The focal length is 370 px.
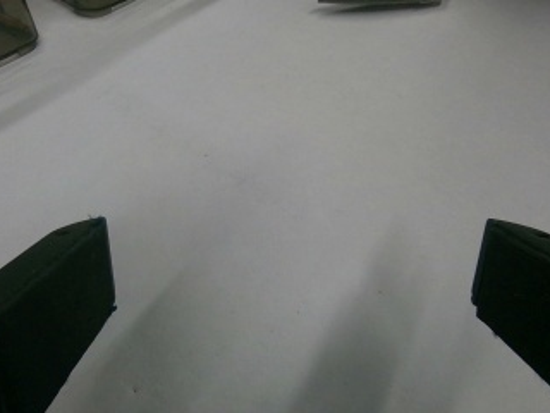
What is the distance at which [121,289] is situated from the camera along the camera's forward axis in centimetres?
10.9

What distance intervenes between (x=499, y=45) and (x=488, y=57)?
19 mm

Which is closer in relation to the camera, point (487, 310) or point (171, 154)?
point (487, 310)

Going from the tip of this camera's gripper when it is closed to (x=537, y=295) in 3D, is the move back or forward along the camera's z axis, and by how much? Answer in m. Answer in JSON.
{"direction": "back", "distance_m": 0.042}

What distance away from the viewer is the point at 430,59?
0.683 feet

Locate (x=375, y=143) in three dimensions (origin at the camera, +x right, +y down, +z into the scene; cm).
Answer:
(4.3, -2.7, 16.2)

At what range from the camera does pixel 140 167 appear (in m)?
0.13

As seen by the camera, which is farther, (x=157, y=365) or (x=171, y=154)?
(x=171, y=154)

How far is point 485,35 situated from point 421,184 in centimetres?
14.5

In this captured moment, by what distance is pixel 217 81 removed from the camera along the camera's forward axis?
16.8 centimetres

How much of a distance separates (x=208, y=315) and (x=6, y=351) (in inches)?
2.36

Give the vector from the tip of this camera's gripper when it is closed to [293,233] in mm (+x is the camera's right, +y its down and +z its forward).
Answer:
(1, 3, 17)

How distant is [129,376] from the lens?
96 millimetres

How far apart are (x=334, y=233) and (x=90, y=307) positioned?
0.274ft

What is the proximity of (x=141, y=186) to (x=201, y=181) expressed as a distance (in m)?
0.02

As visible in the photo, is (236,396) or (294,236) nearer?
(236,396)

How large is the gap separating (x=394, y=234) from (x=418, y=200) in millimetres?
21

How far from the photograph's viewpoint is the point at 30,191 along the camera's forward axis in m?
0.12

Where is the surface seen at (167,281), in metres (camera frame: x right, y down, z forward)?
(-0.033, 0.023, 0.113)

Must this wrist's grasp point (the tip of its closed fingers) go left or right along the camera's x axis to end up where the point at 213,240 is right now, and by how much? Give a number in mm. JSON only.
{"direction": "left", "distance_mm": 26}

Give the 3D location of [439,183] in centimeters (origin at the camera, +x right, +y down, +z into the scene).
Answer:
(6.7, -1.0, 15.6)

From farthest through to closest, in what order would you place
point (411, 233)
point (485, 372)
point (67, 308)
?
1. point (411, 233)
2. point (485, 372)
3. point (67, 308)

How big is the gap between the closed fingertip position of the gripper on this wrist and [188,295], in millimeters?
38

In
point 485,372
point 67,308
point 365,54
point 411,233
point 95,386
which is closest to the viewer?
point 67,308

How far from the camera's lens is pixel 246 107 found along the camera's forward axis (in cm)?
16.2

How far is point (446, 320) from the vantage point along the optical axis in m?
0.12

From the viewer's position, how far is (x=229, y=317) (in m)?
0.11
